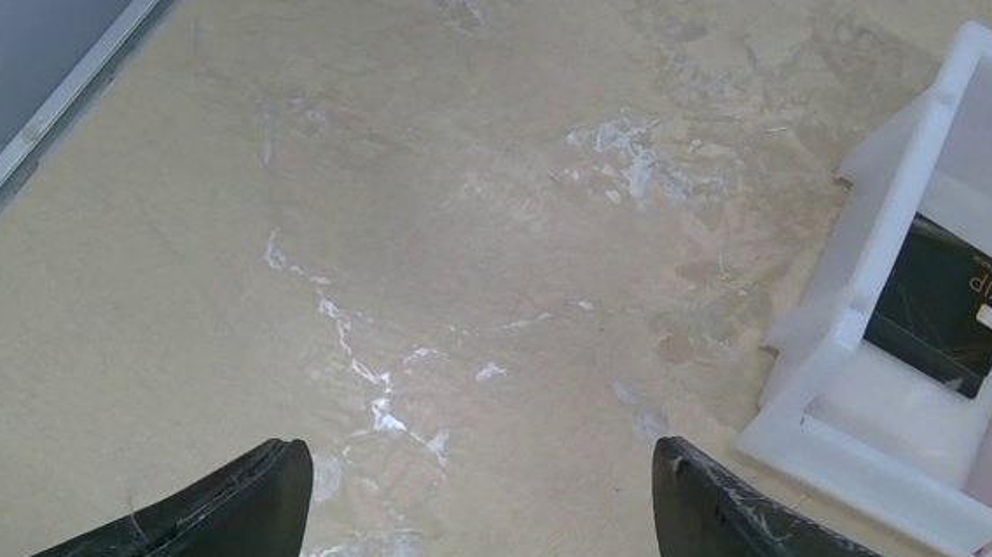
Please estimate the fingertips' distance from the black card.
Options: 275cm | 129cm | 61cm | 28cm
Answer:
28cm
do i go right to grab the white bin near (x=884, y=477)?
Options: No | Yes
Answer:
Yes
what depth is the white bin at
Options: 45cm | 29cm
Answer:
29cm
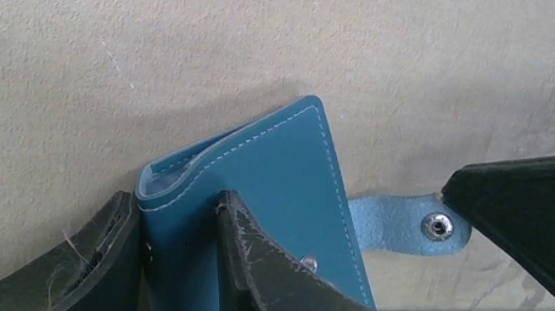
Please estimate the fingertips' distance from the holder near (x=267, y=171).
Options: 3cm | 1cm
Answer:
3cm
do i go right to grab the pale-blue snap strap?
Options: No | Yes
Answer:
Yes
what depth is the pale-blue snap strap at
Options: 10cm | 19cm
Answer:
19cm
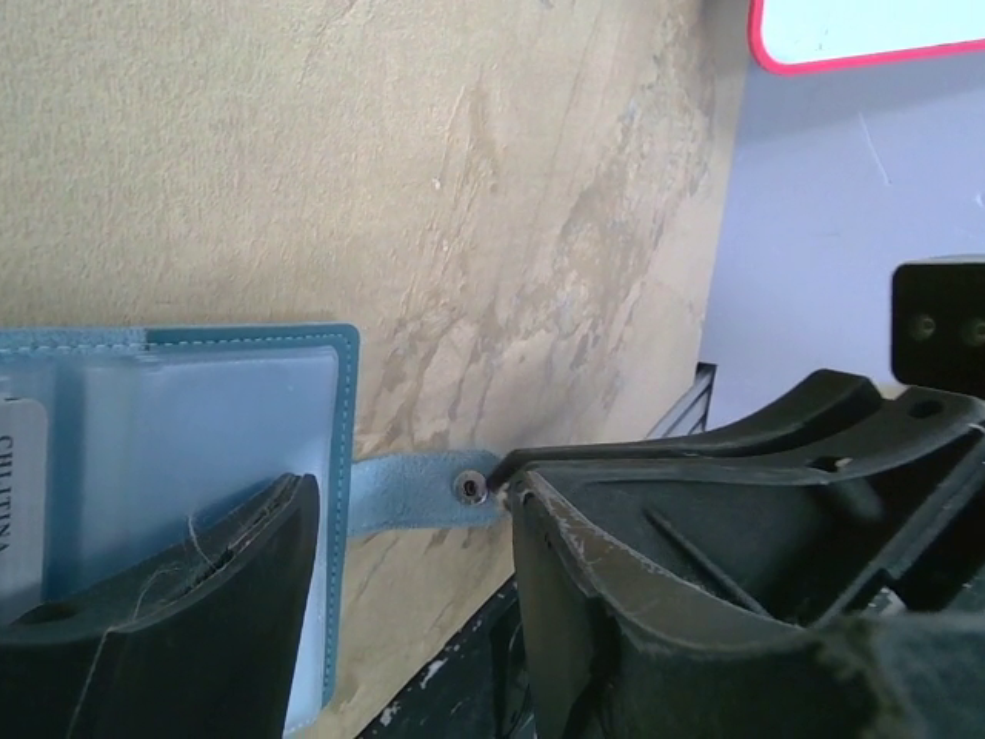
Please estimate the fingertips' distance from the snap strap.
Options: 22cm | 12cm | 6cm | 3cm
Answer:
6cm
